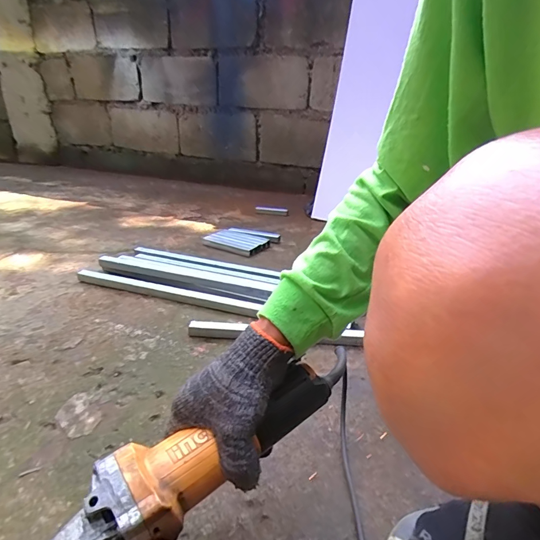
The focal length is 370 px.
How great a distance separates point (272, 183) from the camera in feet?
5.356

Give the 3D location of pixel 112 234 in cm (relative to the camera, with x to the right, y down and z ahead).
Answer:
(-47.9, -10.7, 112.3)

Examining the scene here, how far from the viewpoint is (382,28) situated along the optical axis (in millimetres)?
1213

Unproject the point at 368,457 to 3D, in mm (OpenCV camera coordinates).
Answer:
(119, 227, 448)

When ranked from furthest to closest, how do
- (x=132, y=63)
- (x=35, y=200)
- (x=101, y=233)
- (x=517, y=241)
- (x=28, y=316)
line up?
(x=132, y=63) → (x=35, y=200) → (x=101, y=233) → (x=28, y=316) → (x=517, y=241)

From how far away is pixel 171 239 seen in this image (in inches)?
43.28

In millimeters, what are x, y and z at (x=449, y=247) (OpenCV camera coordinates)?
(49, -6, 101)

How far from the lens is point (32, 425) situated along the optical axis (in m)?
0.481

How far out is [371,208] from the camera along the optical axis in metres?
0.359

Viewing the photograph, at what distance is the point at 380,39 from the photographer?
1.226 metres

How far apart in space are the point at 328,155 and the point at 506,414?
1278 millimetres

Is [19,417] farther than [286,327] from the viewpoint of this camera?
Yes

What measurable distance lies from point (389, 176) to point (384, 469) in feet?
1.101

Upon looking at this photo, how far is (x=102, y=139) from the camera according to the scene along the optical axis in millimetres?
1873

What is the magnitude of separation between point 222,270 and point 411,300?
2.521ft

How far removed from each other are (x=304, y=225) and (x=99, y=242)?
2.066 ft

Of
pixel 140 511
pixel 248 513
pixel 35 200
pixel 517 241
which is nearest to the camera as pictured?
pixel 517 241

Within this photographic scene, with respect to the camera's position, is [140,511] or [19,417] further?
[19,417]

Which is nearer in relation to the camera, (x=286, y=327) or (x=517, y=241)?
(x=517, y=241)

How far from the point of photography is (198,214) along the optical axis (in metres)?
1.342

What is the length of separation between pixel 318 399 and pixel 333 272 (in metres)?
0.131

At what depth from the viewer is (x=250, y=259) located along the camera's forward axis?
0.964m

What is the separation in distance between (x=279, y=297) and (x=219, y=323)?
13.62 inches
